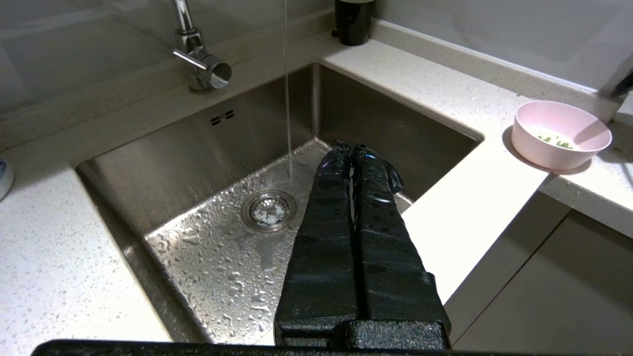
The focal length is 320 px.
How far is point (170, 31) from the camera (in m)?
0.575
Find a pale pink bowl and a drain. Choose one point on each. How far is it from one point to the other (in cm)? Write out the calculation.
Pale pink bowl: at (550, 115), depth ≈ 50.0 cm
Drain: at (269, 208), depth ≈ 68.3 cm
Offset in the image plane ≈ 49.4 cm
Depth offset = 68.3 - 50.0 = 18.3 cm
Total distance = √(offset in the image plane² + depth offset²) = √(49.4² + 18.3²) = 52.7 cm
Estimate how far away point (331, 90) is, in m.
0.720
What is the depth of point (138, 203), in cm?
58.2
